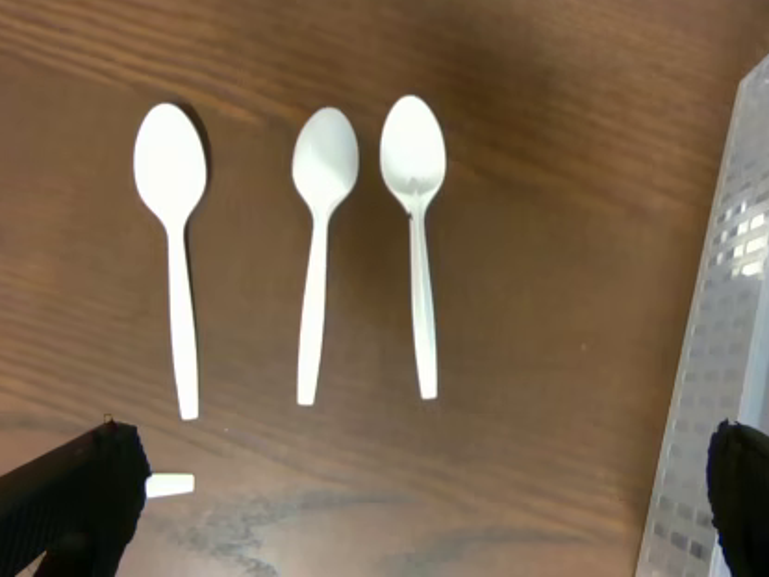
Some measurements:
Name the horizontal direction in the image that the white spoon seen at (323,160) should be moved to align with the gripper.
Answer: right
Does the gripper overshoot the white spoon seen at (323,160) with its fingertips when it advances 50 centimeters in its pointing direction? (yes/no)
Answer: yes
